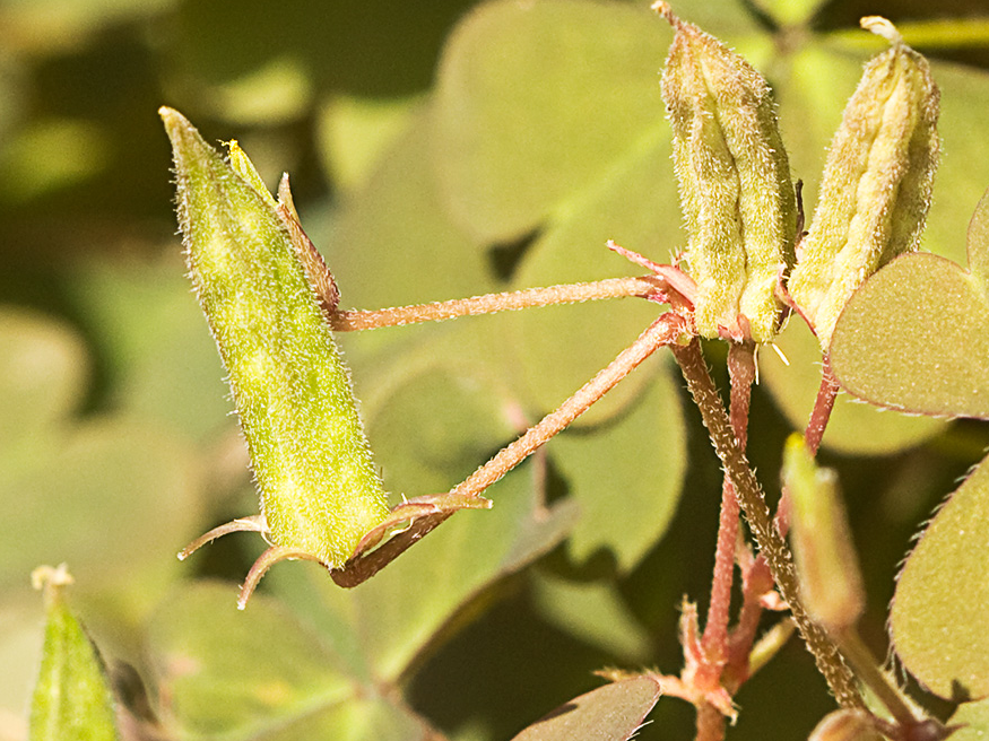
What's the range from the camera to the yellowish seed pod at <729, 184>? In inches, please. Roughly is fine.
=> 2 inches from the camera.
